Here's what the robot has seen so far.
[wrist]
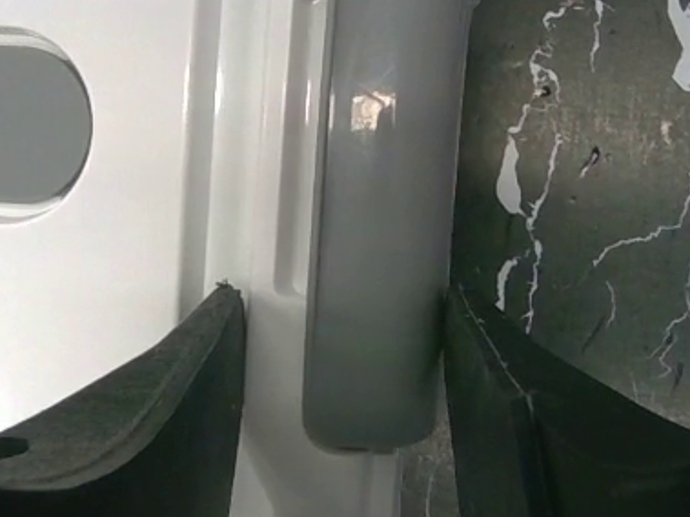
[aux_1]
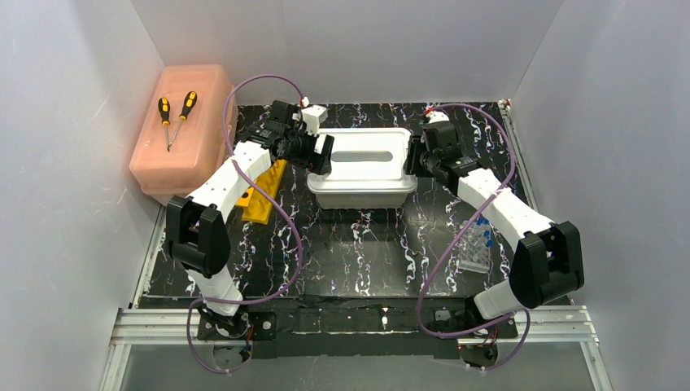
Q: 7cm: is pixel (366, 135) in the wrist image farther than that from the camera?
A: Yes.
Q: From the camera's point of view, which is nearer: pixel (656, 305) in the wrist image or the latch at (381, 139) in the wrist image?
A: The latch at (381, 139) in the wrist image.
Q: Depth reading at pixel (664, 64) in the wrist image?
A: 26.8cm.
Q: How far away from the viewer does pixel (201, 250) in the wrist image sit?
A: 15.3cm.
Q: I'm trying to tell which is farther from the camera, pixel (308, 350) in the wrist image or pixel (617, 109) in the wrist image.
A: Pixel (617, 109) in the wrist image.
